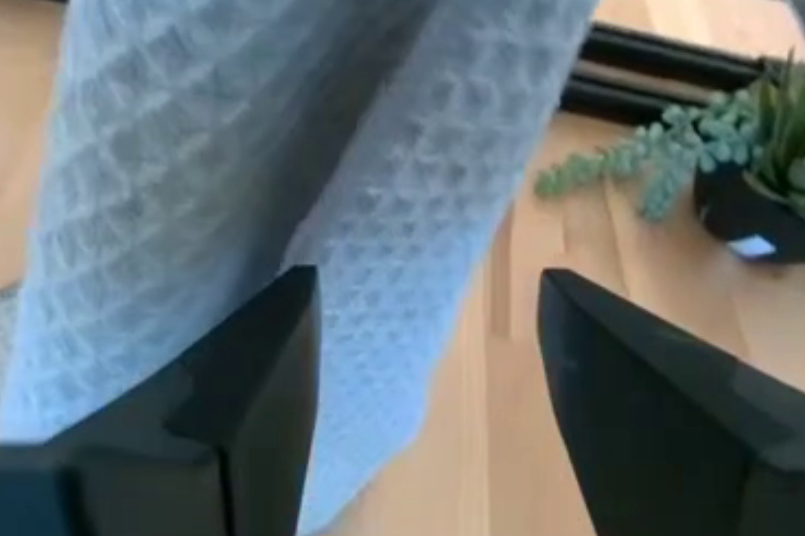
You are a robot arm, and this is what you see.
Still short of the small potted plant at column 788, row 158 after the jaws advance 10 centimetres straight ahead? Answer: Yes
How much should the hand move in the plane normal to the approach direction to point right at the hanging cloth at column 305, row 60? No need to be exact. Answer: Left: 2 centimetres / up: 4 centimetres
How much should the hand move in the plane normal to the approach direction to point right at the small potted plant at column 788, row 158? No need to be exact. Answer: Right: 20 centimetres / down: 5 centimetres
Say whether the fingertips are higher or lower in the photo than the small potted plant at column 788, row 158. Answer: Lower
